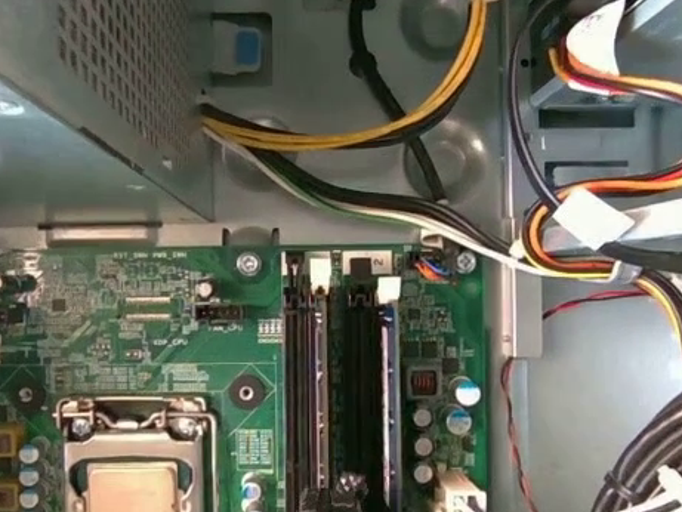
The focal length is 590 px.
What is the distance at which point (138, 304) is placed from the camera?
0.633 feet

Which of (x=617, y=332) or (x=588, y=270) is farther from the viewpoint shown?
(x=617, y=332)

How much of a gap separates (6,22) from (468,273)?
164mm

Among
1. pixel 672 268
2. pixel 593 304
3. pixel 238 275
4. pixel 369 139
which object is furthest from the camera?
pixel 593 304

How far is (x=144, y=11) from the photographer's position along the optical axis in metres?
0.12

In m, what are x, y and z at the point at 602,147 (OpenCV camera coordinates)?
(0.090, -0.037, 0.211)

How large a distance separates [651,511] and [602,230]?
7.2cm

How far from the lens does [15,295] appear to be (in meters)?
0.19

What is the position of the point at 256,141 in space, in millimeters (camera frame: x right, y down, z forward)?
(-26, -35, 181)

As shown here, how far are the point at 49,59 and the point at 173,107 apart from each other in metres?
0.08

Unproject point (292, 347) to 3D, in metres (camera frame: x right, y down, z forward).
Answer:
(-0.016, 0.029, 0.185)

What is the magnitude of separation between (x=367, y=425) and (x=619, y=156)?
0.13m

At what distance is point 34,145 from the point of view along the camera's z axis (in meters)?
0.09

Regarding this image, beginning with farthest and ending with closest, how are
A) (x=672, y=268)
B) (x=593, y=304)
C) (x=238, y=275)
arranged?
(x=593, y=304), (x=238, y=275), (x=672, y=268)

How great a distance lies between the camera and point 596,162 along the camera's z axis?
210 millimetres

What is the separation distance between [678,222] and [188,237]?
0.14 meters

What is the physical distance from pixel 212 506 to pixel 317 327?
0.07m

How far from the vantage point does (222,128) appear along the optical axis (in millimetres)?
182

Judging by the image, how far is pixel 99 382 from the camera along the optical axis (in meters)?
0.19

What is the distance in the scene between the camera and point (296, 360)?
7.28 inches

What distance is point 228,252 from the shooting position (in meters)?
0.20

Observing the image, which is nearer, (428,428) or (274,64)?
(428,428)

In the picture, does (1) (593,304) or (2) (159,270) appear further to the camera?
(1) (593,304)
